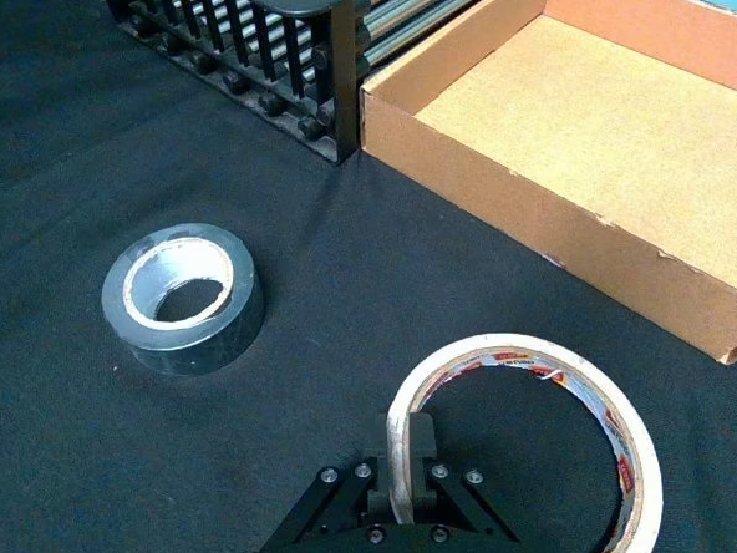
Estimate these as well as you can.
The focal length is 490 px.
please estimate depth for the spot at pixel (550, 482)
Measure in centimeters. Tell me briefly.
The depth is 16.8cm.
Who's farther from the camera here, the spot at pixel (557, 33) or the spot at pixel (214, 537)? Tell me briefly.
My answer is the spot at pixel (557, 33).
Give me the direct distance from the spot at pixel (527, 323) to the spot at pixel (557, 33). Measure in centimeters. Tell me briefly.
About 23.6cm, straight-line.
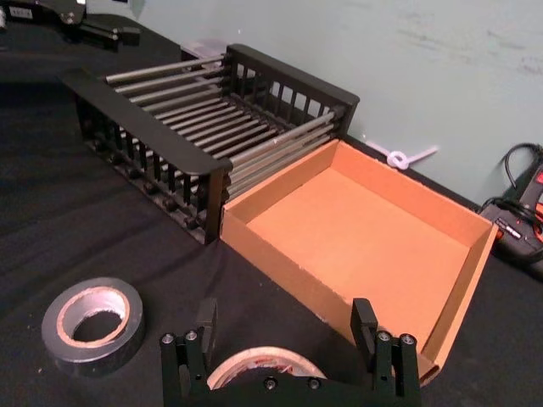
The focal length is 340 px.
please estimate depth for the spot at pixel (29, 58)
Measure in centimeters. Tell me briefly.
The depth is 54.1cm.
Who's farther from the camera here, the spot at pixel (54, 210) or the spot at pixel (409, 157)? Tell me briefly.
My answer is the spot at pixel (409, 157).
Give me the direct distance from the spot at pixel (54, 210) to the spot at pixel (29, 58). Measure in centimeters. Tell me briefly.
About 39.4cm, straight-line.
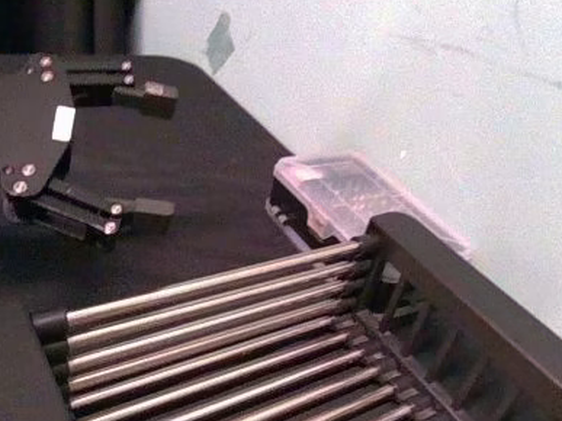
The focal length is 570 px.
please estimate depth for the spot at pixel (5, 334)
Measure in centimeters. Tell me briefly.
The depth is 22.4cm.
Who's farther from the camera here, the spot at pixel (144, 248) or the spot at pixel (494, 356)? Tell me briefly.
My answer is the spot at pixel (144, 248).
Give me the direct distance from the spot at pixel (5, 334) to the spot at pixel (144, 248). Measure in centimeters. Tell me briefly.
About 20.4cm, straight-line.
